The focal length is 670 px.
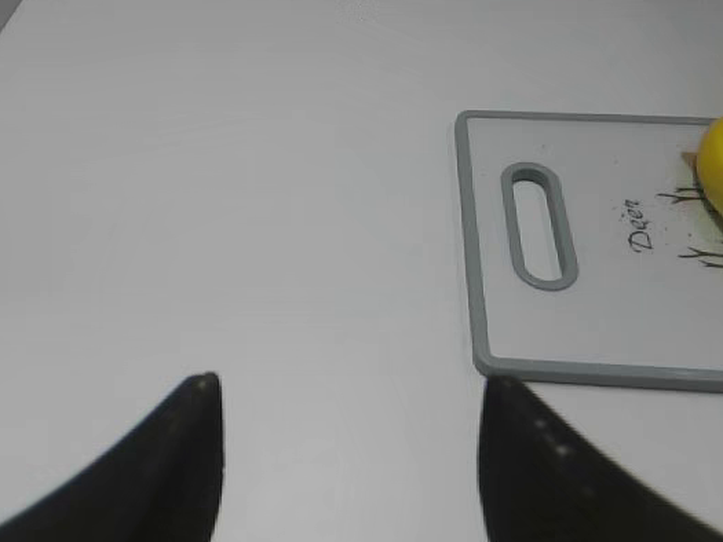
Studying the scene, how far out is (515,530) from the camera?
103 millimetres

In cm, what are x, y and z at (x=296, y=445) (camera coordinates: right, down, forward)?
(-3.4, 9.1, 35.7)

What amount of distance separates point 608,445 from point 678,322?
9.1cm

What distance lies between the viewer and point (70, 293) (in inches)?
16.18

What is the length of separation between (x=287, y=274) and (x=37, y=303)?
0.151 meters

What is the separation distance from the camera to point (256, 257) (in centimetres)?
43.2

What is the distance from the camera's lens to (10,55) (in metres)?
0.561

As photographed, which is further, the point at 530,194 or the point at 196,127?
the point at 196,127

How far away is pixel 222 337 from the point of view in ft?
1.296

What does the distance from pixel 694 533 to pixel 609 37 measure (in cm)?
59.1

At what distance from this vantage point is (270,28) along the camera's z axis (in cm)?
59.3

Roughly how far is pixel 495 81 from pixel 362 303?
0.247m

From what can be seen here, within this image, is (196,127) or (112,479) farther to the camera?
(196,127)

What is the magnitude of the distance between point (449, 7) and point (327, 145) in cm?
21.8

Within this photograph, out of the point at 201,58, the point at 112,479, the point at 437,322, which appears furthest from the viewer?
the point at 201,58

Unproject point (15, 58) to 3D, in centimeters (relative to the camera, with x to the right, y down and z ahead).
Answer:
(-29.1, -17.9, 55.8)

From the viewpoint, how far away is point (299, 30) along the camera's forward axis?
1.938 ft

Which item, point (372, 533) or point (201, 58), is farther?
point (201, 58)

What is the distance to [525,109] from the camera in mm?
529

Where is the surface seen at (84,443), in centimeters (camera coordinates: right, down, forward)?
(-14.4, 9.0, 35.3)

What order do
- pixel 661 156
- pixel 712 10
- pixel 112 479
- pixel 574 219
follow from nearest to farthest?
pixel 112 479, pixel 574 219, pixel 661 156, pixel 712 10

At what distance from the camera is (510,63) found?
56.5 centimetres

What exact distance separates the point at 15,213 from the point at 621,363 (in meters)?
0.394
